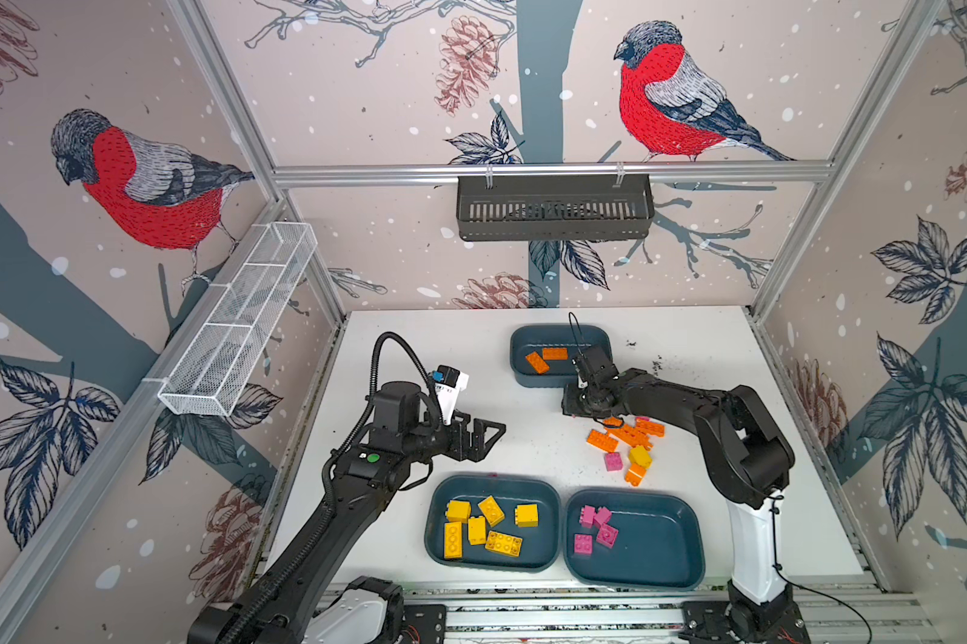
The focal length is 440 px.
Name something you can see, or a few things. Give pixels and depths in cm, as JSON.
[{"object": "yellow long lego brick", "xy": [453, 531], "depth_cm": 85.2}, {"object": "yellow small lego brick", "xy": [641, 456], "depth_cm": 93.8}, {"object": "yellow flat lego brick", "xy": [488, 507], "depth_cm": 87.7}, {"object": "yellow square lego brick", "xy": [526, 515], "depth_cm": 85.3}, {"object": "yellow tall lego brick", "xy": [477, 525], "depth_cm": 83.9}, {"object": "black hanging wire basket", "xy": [512, 208], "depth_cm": 110.3}]
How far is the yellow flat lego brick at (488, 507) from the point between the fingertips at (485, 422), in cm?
19.8
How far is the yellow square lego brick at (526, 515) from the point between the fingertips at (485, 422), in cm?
20.9
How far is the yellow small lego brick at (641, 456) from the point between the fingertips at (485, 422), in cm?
35.9
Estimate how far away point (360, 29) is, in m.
0.787
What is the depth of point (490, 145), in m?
0.953
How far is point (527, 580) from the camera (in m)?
0.808
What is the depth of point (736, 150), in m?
0.959
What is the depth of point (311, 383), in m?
1.160
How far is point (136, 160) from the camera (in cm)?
66.3
